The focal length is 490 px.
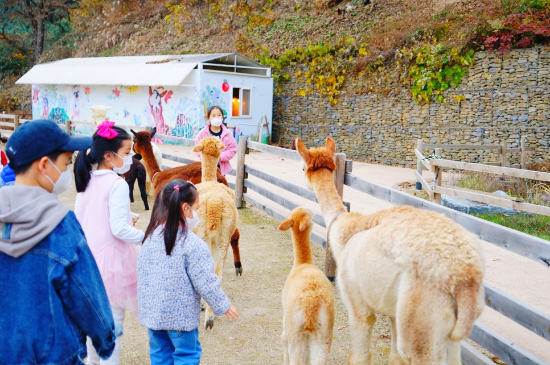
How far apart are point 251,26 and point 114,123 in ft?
83.4

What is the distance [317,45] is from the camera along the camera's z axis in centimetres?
2192

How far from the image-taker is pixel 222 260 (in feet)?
16.7

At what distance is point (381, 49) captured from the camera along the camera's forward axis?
772 inches

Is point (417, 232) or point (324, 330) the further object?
point (324, 330)

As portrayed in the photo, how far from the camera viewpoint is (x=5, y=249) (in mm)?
1915

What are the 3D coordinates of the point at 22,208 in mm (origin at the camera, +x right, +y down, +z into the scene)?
(-972, 102, 1897)

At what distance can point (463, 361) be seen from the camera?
3695mm

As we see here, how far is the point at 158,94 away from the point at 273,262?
16533mm

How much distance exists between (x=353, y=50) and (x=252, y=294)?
664 inches

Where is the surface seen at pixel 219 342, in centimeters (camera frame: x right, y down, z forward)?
(-49, 142, 436)

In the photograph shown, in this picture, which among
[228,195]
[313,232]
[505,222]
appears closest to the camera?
[228,195]

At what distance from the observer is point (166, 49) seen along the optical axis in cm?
3191

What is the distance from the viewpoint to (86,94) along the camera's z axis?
2420cm

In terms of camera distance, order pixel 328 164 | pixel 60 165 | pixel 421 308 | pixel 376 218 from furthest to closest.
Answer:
1. pixel 328 164
2. pixel 376 218
3. pixel 421 308
4. pixel 60 165

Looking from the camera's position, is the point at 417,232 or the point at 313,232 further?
the point at 313,232

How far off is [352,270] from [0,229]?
6.48 ft

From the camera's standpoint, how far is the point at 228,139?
725 centimetres

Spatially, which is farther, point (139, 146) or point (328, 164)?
point (139, 146)

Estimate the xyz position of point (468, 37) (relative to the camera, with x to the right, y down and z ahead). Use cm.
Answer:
(653, -492, 1666)

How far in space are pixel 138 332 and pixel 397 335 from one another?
2729 millimetres

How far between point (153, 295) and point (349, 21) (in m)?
24.4

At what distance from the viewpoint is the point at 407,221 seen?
2805 millimetres
